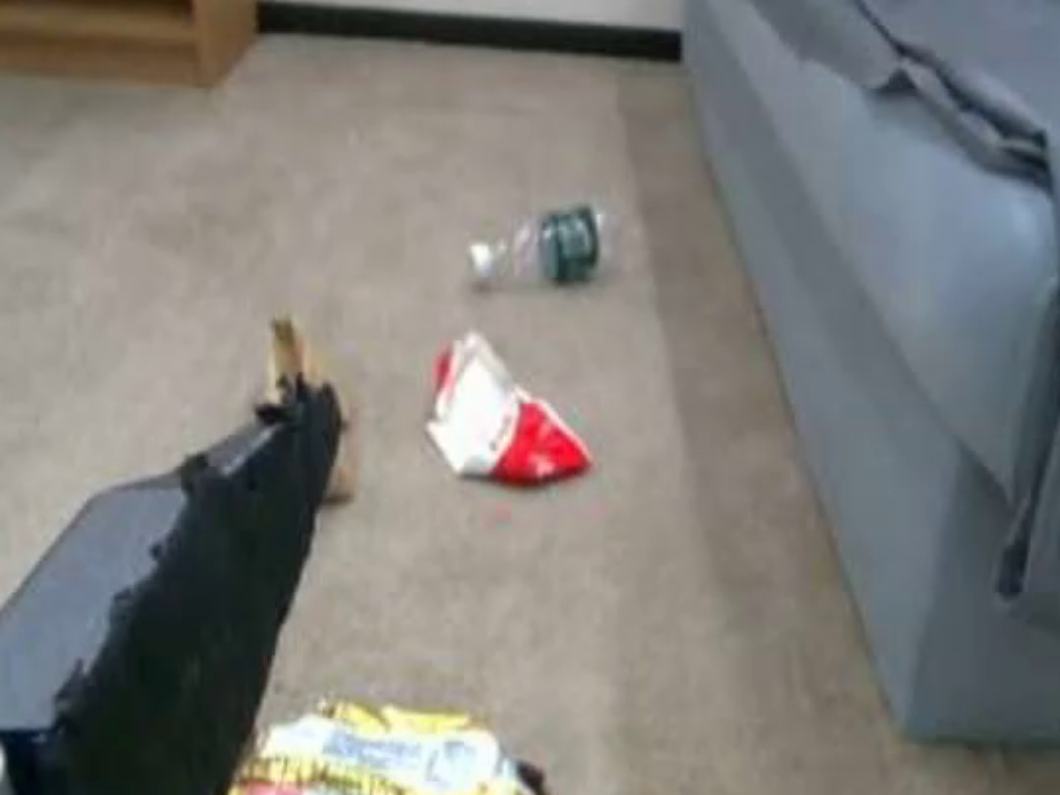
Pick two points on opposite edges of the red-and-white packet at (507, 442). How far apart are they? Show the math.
Actual size ≈ 14.4 cm
Endpoints: (437, 372), (547, 482)
Apparent size = √((547 - 437)² + (482 - 372)²) = 156 px
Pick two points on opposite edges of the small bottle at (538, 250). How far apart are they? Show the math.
Actual size ≈ 15.9 cm
Endpoints: (471, 262), (607, 239)
Apparent size = √((607 - 471)² + (262 - 239)²) = 138 px
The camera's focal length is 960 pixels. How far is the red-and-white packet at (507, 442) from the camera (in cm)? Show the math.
Depth = focal length · actual size / apparent size = 960 · 14.4 / 156 = 88.6 cm
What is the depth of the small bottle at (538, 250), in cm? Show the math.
Depth = focal length · actual size / apparent size = 960 · 15.9 / 138 = 110.6 cm
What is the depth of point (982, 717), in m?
0.633
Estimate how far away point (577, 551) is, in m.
0.769
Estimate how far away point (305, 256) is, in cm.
112.0
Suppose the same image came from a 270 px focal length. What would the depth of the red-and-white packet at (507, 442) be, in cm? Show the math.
Depth = focal length · actual size / apparent size = 270 · 14.4 / 156 = 24.9 cm
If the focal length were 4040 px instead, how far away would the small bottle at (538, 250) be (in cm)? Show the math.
Depth = focal length · actual size / apparent size = 4040 · 15.9 / 138 = 465.5 cm
